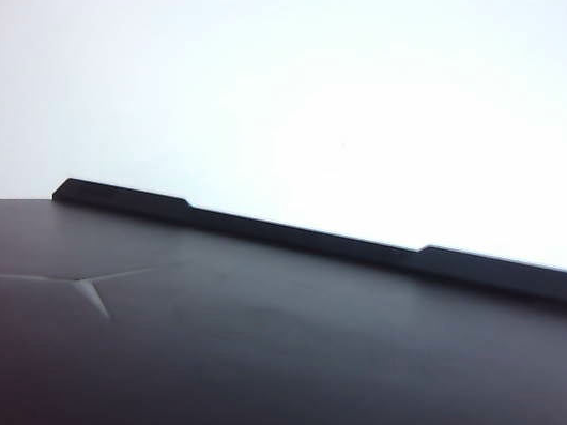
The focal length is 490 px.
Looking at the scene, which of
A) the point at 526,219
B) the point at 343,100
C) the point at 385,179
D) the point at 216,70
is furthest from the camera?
the point at 216,70

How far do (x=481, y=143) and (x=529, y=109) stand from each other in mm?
38

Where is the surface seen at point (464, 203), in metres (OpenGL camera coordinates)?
(0.109, 0.005, -0.286)

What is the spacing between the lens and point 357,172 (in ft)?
1.039

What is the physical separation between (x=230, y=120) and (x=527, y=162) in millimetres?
208

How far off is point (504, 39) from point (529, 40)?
16 mm

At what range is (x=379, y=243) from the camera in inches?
11.47

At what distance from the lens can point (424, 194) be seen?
296 mm

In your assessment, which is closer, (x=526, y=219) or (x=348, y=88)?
(x=526, y=219)

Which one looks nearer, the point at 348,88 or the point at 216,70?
the point at 348,88

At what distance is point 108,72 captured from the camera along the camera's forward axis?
435mm

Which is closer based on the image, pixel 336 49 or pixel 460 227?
pixel 460 227

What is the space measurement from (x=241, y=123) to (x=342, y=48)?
0.318 feet

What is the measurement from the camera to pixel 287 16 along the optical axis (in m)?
0.402

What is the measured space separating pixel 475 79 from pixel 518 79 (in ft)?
0.088

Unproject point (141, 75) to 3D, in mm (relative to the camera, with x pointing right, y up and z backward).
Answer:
(-120, 117, -421)

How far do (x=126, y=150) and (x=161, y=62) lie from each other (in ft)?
0.289

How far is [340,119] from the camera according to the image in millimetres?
340

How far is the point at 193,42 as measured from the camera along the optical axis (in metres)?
0.421

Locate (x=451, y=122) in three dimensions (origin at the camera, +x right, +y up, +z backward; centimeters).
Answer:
(11.0, 5.9, -31.2)

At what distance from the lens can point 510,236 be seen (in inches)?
10.62

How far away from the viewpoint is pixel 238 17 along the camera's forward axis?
418 millimetres

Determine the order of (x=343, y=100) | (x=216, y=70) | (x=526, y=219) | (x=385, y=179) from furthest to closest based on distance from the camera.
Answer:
(x=216, y=70) > (x=343, y=100) > (x=385, y=179) > (x=526, y=219)
